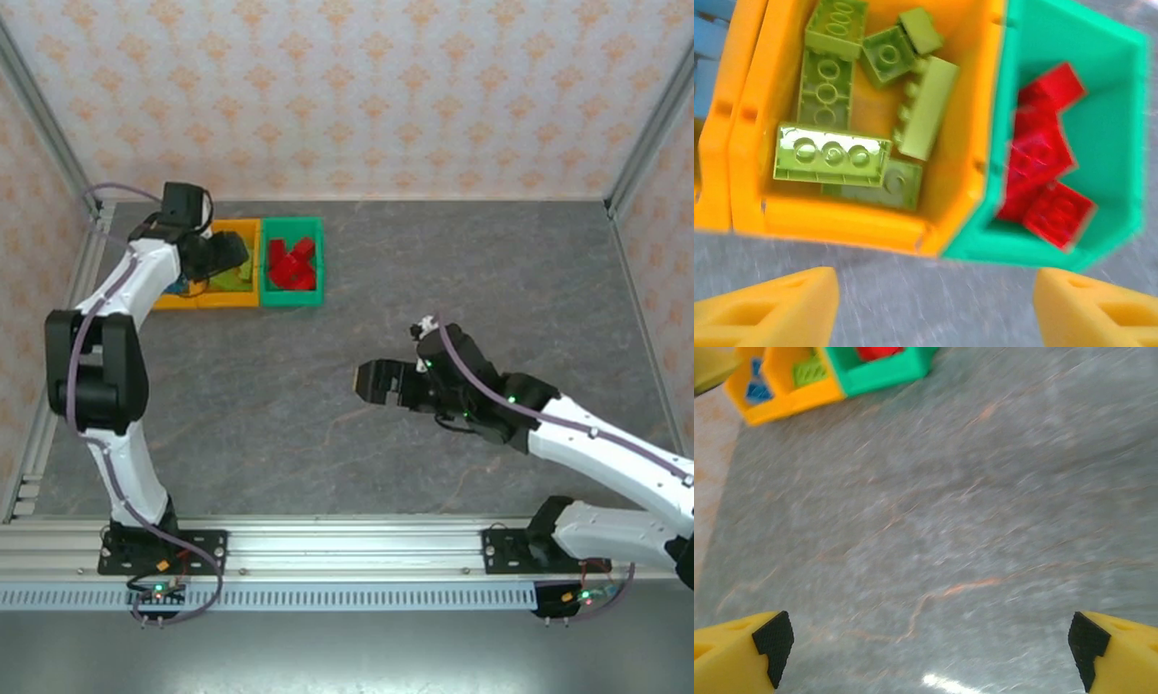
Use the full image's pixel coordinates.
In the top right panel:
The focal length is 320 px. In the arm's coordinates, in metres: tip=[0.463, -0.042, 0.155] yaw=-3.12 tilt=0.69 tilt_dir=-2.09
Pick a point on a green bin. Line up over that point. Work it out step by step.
Green bin: at (1115, 133)
Spot straight below the gripper: (870, 244)
Error right in the image ≈ 0.172 m
Error up in the image ≈ 0.073 m
Image right, in the arm's axes = (cos(yaw), sin(yaw)) = (cos(-3.12), sin(-3.12)) = (-1.000, -0.022)
Image up, in the arm's axes = (-sin(yaw), cos(yaw)) = (0.022, -1.000)
Move = error right × image right + error up × image up = 0.172 × (-1.000, -0.022) + 0.073 × (0.022, -1.000) = (-0.170, -0.077) m
Goal = tip + move = (0.463, -0.042) + (-0.170, -0.077) = (0.293, -0.119) m
Length of the move = √((-0.170)² + (-0.077)²) = 0.187 m
Lined up already (within 0.02 m)? 0.187 ≥ 0.02, so no
